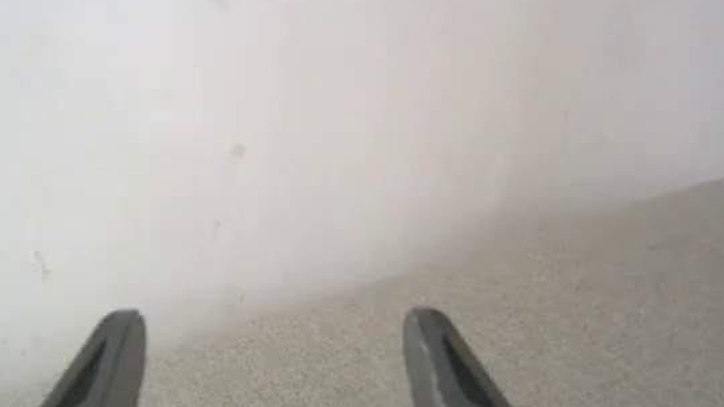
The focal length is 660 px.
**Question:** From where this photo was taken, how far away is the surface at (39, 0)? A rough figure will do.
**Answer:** 11 inches or so.

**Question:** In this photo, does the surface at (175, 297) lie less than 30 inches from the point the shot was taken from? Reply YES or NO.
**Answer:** YES

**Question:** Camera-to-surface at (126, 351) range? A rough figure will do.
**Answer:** 4 inches from the camera.

